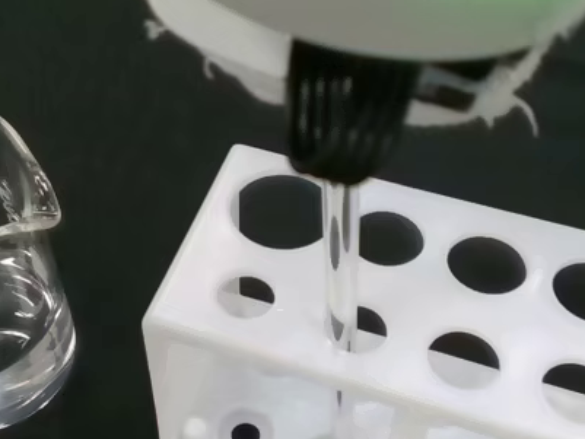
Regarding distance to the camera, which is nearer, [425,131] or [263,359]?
[263,359]

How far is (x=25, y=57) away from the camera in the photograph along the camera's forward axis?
0.430 meters

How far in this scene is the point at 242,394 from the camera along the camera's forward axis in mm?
316

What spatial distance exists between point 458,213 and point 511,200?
0.425ft

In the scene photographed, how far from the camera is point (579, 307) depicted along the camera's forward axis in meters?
0.348

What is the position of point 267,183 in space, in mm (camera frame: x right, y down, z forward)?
(-8, -11, 274)

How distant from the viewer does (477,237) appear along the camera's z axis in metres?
0.258

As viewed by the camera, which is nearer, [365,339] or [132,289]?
[365,339]

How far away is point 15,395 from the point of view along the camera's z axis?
0.294 m

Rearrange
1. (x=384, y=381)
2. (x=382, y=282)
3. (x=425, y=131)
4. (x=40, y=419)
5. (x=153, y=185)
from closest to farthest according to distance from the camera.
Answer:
(x=384, y=381) < (x=382, y=282) < (x=40, y=419) < (x=153, y=185) < (x=425, y=131)

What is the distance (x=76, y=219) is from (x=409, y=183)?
142mm

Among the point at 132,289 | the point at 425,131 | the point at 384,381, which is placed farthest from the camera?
the point at 425,131

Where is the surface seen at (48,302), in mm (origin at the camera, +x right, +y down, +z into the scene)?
(-82, 28, 296)

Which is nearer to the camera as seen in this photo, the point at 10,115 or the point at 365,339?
the point at 365,339

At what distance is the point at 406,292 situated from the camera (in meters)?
0.241

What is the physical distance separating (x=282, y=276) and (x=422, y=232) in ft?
0.145

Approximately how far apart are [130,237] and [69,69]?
0.359ft

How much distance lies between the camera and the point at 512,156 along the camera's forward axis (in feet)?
1.315

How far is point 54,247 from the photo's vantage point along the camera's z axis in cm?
35.6

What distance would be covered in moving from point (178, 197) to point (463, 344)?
13.2 centimetres

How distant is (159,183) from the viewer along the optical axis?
0.381 metres

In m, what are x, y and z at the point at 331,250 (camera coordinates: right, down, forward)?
(0.011, 0.009, 0.246)
